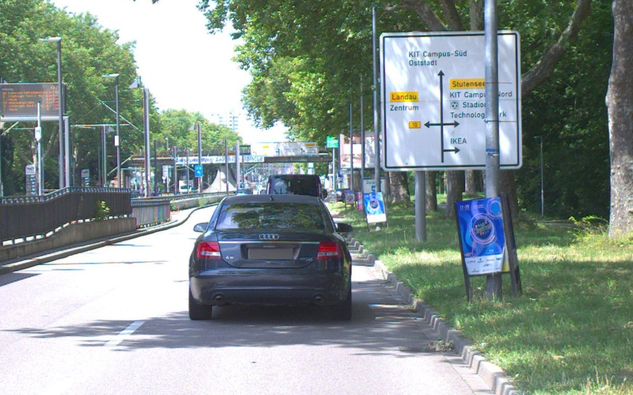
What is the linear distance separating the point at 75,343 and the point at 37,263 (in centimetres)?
1642

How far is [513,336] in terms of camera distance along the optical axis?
16.6 metres

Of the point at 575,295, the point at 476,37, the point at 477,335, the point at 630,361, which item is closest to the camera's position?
the point at 630,361

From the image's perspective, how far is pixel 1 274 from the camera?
29.4 m

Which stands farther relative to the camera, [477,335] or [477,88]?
[477,88]

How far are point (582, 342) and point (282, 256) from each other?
13.7 feet

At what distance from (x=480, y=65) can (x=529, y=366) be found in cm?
2756

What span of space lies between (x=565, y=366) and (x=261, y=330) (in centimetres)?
633

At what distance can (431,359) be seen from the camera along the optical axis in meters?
16.6

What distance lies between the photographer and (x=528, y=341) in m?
15.9

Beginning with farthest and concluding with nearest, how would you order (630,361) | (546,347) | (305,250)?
(305,250), (546,347), (630,361)

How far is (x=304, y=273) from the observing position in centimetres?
1857

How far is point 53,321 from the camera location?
20884 mm

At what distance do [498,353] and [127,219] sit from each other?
38.6 m

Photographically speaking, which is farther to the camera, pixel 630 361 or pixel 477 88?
pixel 477 88

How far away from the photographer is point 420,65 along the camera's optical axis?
4143 cm

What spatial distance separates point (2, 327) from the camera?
19.8 meters

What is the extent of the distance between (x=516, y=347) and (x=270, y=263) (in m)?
3.91

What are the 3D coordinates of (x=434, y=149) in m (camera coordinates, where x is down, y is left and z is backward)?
(-1.12, -2.77, -41.42)

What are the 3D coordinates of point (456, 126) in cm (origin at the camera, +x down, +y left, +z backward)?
(-165, -329, -4138)

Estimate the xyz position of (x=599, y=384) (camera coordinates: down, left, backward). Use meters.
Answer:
(1.35, -2.06, -12.81)

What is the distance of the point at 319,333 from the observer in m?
19.3
